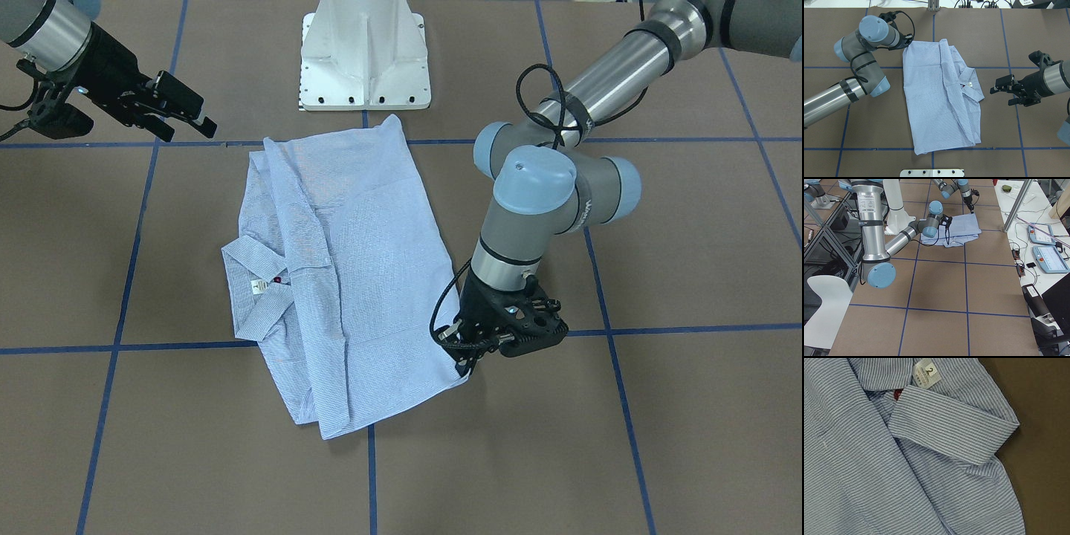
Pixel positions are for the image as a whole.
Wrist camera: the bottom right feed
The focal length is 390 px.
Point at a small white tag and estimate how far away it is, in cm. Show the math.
Location: (927, 372)
Edges: (917, 362), (932, 385)
Apparent size = √((932 - 917)² + (385 - 362)²) = 27 px
True size ≈ 2.6 cm
Distance from the camera = focal length · true size / apparent size = 390 · 2.6 / 27 = 37.6 cm
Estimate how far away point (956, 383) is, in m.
0.335
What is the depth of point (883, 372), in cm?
36.2
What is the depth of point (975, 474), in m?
0.340
